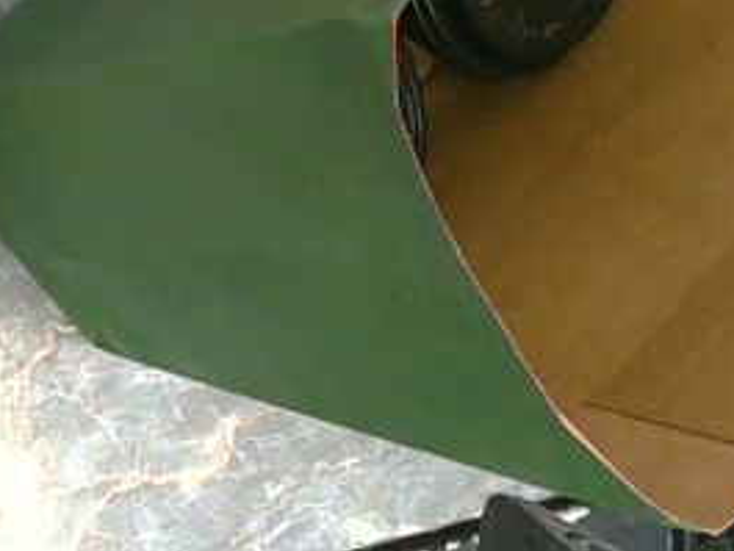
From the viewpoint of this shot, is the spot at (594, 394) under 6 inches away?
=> no
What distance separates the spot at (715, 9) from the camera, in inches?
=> 14.4
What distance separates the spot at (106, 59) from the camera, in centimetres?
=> 24.3
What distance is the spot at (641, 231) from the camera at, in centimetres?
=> 30.5
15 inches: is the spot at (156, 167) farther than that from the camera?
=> no
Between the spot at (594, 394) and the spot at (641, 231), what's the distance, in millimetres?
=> 56
